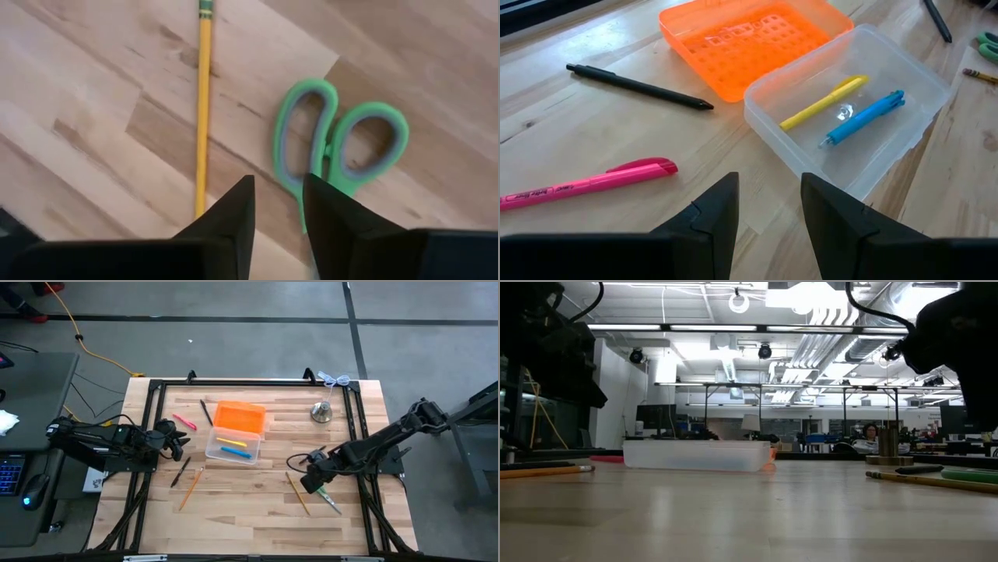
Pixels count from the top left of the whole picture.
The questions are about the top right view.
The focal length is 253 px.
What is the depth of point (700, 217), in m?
0.07
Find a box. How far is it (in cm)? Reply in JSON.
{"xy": [897, 133], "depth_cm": 28.0}
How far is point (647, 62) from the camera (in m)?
0.27
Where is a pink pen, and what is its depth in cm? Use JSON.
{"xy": [585, 181], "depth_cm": 18.4}
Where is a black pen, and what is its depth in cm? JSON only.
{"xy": [640, 86], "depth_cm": 24.2}
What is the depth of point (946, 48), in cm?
39.8
